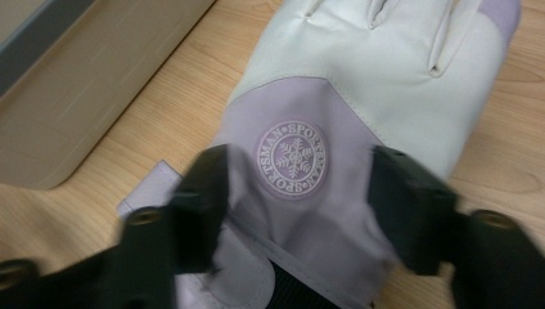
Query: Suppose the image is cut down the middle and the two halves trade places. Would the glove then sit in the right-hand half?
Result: no
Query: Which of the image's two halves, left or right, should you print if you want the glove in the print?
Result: right
